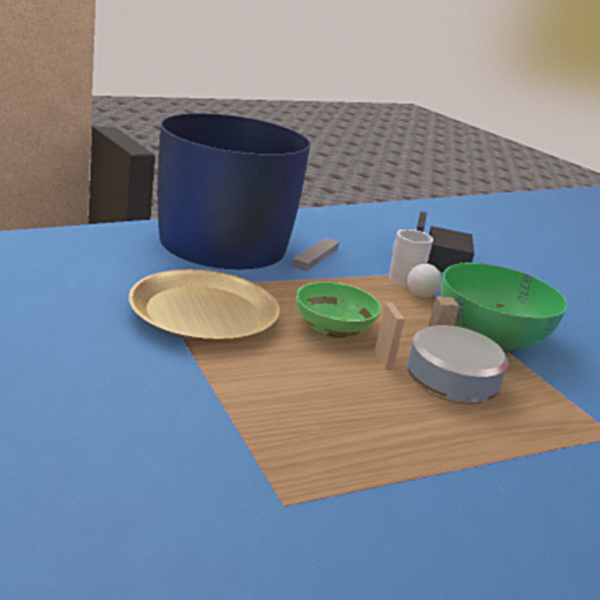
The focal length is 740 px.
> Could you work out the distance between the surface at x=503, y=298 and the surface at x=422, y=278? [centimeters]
9.1 cm
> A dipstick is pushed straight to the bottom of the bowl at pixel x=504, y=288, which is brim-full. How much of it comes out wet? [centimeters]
4.4 cm
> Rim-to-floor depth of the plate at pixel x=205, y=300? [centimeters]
1.1 cm
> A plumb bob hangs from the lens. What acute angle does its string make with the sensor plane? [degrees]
26°
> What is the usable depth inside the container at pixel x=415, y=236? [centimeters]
5.2 cm
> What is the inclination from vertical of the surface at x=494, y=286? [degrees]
19°
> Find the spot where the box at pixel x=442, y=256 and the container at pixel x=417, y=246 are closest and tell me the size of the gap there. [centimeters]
3.6 cm
